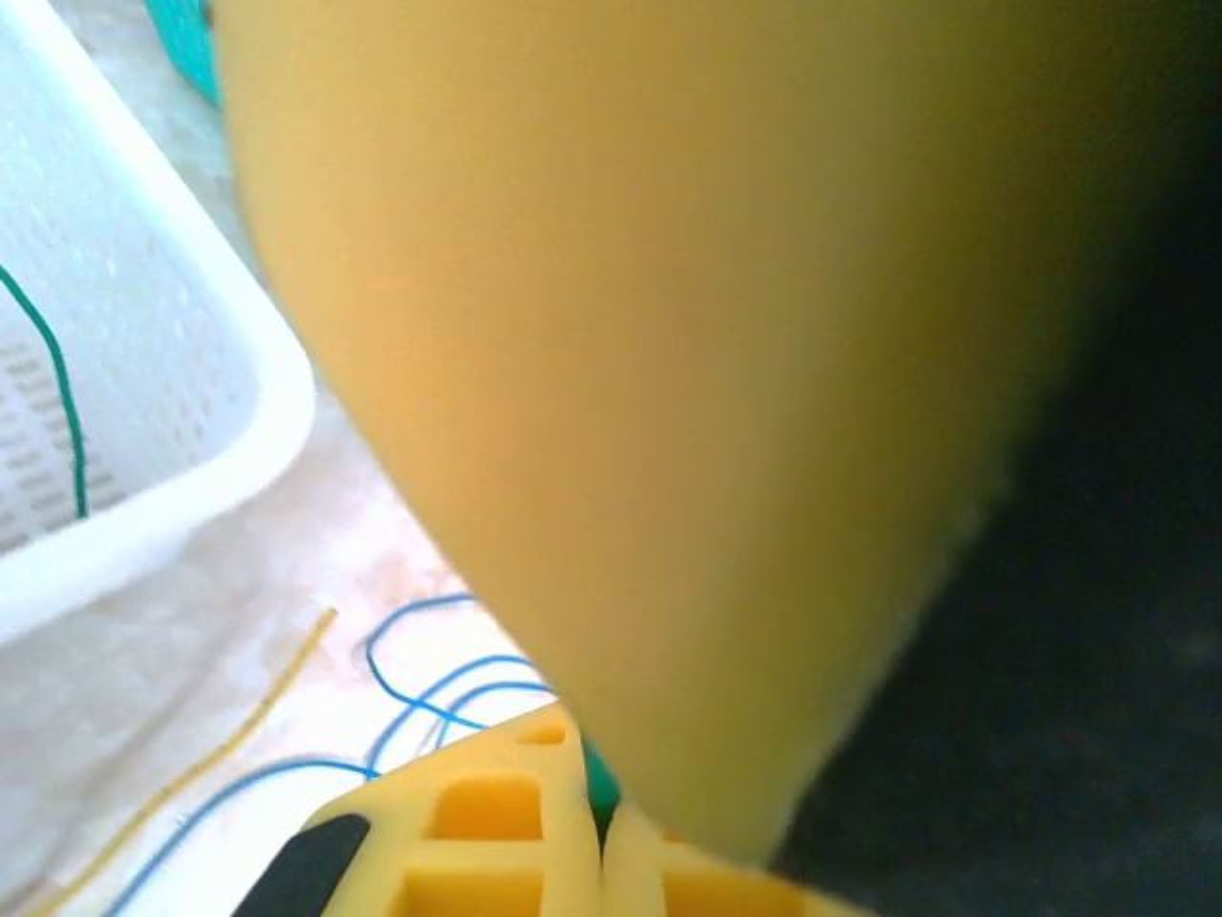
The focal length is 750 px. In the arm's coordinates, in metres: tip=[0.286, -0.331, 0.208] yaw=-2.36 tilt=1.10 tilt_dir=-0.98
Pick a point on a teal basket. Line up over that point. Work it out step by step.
Teal basket: pixel (193, 58)
Spot straight below the gripper: (390, 889)
Offset right in the picture ≈ -0.156 m
Offset up in the picture ≈ 0.335 m
Picture right, in the arm's axes = (cos(yaw), sin(yaw)) = (cos(-2.36), sin(-2.36)) = (-0.710, -0.704)
Picture up, in the arm's axes = (-sin(yaw), cos(yaw)) = (0.704, -0.710)
Move = offset right × picture right + offset up × picture up = -0.156 × (-0.710, -0.704) + 0.335 × (0.704, -0.710) = (0.347, -0.128) m
New position = tip + move = (0.286, -0.331) + (0.347, -0.128) = (0.633, -0.459) m
Length of the move = √(0.347² + (-0.128)²) = 0.370 m
Already lined up (within 0.02 m)? 0.370 ≥ 0.02, so no
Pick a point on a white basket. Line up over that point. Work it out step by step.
White basket: pixel (193, 381)
Spot straight below the gripper: (390, 889)
Offset right in the picture ≈ -0.092 m
Offset up in the picture ≈ 0.128 m
Picture right, in the arm's axes = (cos(yaw), sin(yaw)) = (cos(-2.36), sin(-2.36)) = (-0.710, -0.704)
Picture up, in the arm's axes = (-sin(yaw), cos(yaw)) = (0.704, -0.710)
Move = offset right × picture right + offset up × picture up = -0.092 × (-0.710, -0.704) + 0.128 × (0.704, -0.710) = (0.155, -0.026) m
New position = tip + move = (0.286, -0.331) + (0.155, -0.026) = (0.441, -0.357) m
Length of the move = √(0.155² + (-0.026)²) = 0.157 m
Already lined up (within 0.02 m)? 0.157 ≥ 0.02, so no
